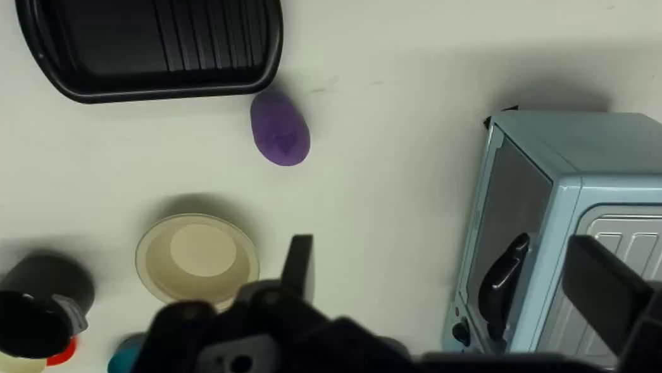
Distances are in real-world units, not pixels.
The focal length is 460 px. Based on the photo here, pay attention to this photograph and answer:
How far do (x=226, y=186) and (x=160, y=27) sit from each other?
19.9cm

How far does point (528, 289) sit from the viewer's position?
0.429 m

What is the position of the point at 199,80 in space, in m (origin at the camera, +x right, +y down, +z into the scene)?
(-0.145, -0.117, 0.520)

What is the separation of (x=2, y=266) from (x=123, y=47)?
361 mm

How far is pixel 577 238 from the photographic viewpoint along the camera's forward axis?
5.93 inches

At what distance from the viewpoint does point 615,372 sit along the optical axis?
3.12 inches

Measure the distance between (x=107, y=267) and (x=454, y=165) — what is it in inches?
19.28

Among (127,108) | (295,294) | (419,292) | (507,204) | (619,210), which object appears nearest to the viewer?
(295,294)

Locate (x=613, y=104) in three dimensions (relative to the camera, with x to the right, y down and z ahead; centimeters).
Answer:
(35.2, -10.2, 56.8)

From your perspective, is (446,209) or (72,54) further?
(446,209)

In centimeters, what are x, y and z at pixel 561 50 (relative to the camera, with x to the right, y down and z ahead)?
(26.7, -15.7, 53.2)

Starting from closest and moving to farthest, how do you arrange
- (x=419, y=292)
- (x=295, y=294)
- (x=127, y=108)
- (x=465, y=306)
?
(x=295, y=294)
(x=127, y=108)
(x=465, y=306)
(x=419, y=292)

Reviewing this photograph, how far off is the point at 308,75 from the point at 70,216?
358 millimetres

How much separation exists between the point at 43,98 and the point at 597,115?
635 millimetres

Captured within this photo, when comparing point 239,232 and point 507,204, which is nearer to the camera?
point 507,204

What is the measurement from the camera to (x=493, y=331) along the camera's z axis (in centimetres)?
47.9

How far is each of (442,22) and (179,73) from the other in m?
0.296

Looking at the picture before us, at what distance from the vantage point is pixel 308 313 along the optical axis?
0.107 m

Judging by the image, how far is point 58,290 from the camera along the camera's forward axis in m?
0.581

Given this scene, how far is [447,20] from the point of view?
0.510 m

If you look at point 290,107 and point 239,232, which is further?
point 239,232

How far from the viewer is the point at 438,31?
20.30 inches

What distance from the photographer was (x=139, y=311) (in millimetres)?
690
